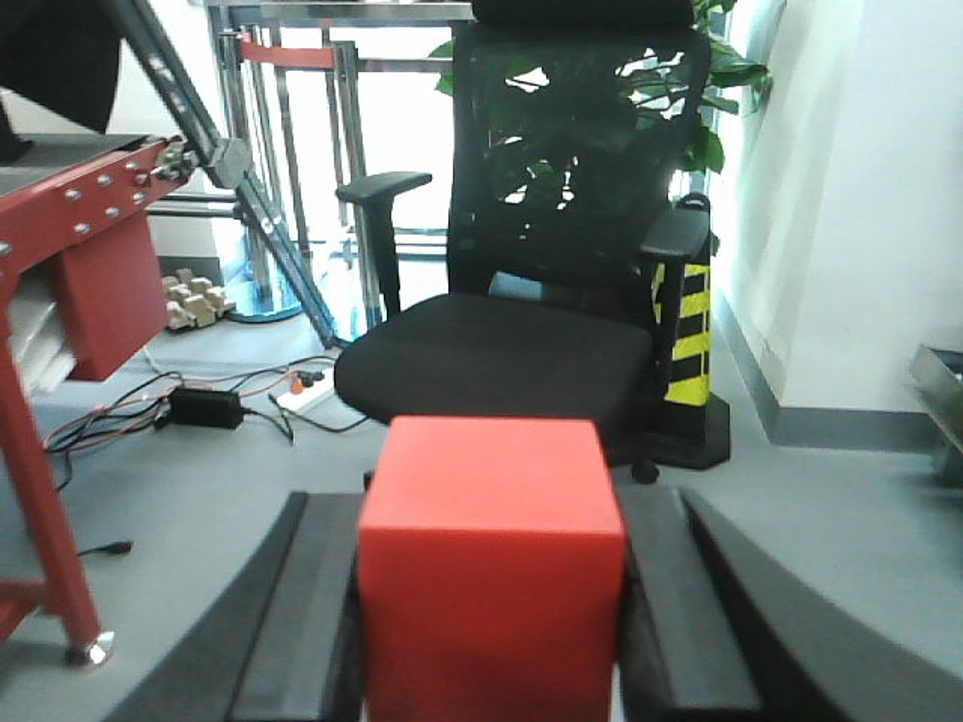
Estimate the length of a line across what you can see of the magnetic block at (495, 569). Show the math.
True size: about 2.9 cm
Opposite edges: (358, 569), (623, 569)
Apparent size = 623 - 358 = 265 px
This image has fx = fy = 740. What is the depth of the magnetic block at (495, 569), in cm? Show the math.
Distance from the camera = focal length * true size / apparent size = 740 * 2.9 / 265 = 8.1 cm
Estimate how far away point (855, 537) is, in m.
1.482
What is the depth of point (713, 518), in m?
0.095
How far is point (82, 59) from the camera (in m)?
1.200
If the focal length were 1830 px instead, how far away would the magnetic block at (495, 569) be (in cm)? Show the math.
Distance from the camera = focal length * true size / apparent size = 1830 * 2.9 / 265 = 20.0 cm
